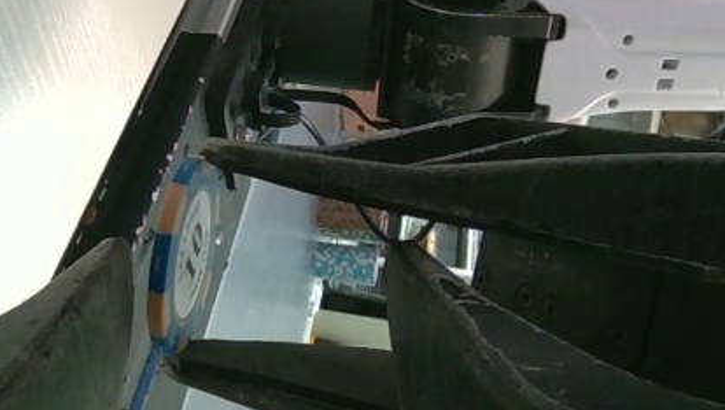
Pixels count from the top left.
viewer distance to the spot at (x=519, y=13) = 37.7 centimeters
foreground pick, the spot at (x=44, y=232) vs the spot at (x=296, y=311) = The spot at (x=44, y=232)
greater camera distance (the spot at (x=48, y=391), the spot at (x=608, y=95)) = The spot at (x=608, y=95)
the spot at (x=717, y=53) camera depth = 40.5 centimeters
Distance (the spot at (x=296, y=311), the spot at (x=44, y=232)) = 52.9 centimeters
